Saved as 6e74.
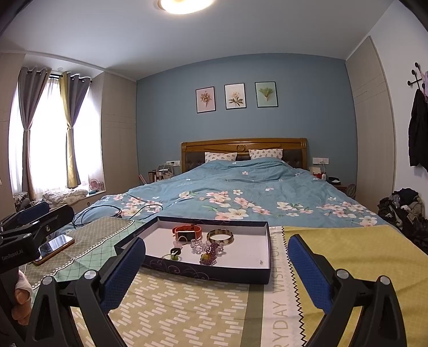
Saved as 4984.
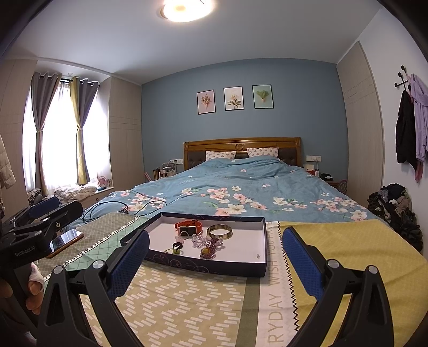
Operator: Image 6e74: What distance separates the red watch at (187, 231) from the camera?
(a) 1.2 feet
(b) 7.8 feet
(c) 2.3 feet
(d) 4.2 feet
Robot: a
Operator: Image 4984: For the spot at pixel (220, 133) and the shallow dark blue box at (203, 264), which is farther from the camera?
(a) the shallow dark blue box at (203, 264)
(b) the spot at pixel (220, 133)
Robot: b
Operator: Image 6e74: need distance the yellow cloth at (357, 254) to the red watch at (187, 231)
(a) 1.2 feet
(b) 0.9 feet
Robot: a
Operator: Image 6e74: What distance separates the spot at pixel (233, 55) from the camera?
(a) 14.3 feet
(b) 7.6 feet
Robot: b
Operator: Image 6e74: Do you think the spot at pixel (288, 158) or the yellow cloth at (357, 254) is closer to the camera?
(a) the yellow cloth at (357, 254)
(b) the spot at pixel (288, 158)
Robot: a
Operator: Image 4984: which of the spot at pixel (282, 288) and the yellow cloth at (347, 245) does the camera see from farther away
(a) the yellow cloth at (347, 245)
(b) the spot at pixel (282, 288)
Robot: a
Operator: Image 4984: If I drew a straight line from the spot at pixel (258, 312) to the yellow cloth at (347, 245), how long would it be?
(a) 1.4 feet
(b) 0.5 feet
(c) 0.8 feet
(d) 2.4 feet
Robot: c
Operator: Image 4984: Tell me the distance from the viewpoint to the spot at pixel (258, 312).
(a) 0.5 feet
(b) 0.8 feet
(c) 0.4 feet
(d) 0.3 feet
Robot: a
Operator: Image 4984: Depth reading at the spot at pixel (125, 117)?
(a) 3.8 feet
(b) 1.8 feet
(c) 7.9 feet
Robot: c
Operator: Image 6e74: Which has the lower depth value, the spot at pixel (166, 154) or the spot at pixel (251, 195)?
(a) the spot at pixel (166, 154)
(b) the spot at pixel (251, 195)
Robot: b
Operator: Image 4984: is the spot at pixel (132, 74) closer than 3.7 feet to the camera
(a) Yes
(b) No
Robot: b
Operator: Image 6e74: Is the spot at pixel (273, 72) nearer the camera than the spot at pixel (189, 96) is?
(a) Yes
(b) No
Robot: a
